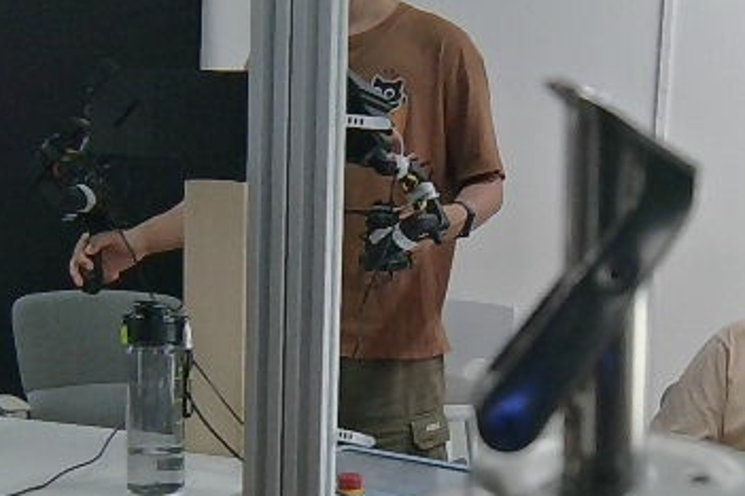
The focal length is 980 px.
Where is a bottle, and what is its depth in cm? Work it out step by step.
Location: (153, 327)
Edges: (156, 302), (156, 494)
Apparent size = 494 - 302 = 192 px
Actual size ≈ 23.9 cm
Depth = focal length * actual size / apparent size = 980 * 23.9 / 192 = 122.0 cm
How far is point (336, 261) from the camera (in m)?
0.696
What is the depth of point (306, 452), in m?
0.703
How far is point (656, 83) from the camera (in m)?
2.503
